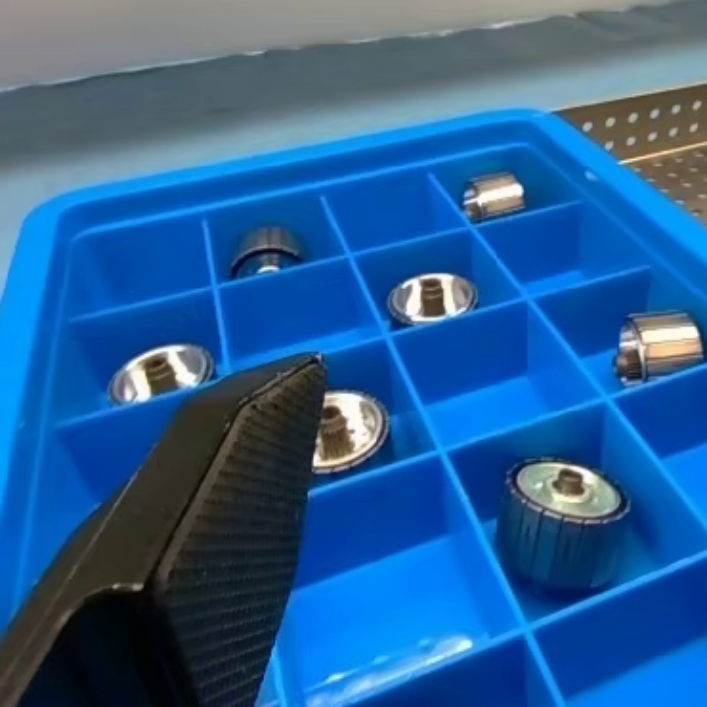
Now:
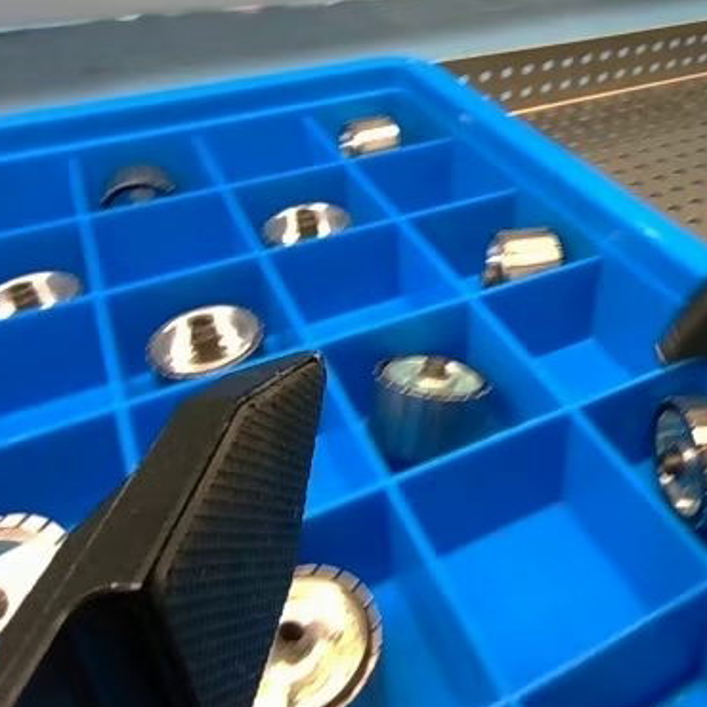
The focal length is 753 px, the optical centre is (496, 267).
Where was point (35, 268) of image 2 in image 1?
[169, 340]
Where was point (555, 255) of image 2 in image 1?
[695, 347]
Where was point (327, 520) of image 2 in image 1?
[465, 668]
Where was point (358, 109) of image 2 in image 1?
[481, 166]
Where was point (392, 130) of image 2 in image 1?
[516, 190]
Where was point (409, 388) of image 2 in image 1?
[545, 506]
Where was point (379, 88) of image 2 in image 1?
[501, 143]
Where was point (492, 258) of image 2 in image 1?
[625, 343]
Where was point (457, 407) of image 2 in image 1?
[596, 530]
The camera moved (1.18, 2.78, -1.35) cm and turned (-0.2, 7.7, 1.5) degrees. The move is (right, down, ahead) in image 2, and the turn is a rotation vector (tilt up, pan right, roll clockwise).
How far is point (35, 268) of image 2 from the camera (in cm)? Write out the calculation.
In image 1: (169, 340)
Lens distortion: small
Without the rotation = (169, 340) rotated by (0.2, -7.7, -1.5) degrees = (43, 353)
Disparity in y = 353 - 268 = 85 px
Pixels from centre = 353 - 267 = 86 px
Depth = (focal length * move down - pixels from centre * move ahead) / disparity = (753 * 2.78 - 86 * (-1.35)) / 85 = (2093.34 - (-116.1)) / 85 = 2209.44 / 85 = 26.0 cm
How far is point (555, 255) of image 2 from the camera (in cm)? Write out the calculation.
In image 1: (695, 347)
Lens distortion: small
Without the rotation = (695, 347) rotated by (0.2, -7.7, -1.5) degrees = (592, 339)
Disparity in y = 339 - 255 = 84 px
Pixels from centre = 339 - 267 = 72 px
Depth = (focal length * move down - pixels from centre * move ahead) / disparity = (753 * 2.78 - 72 * (-1.35)) / 84 = (2093.34 - (-97.2)) / 84 = 2190.54 / 84 = 26.1 cm
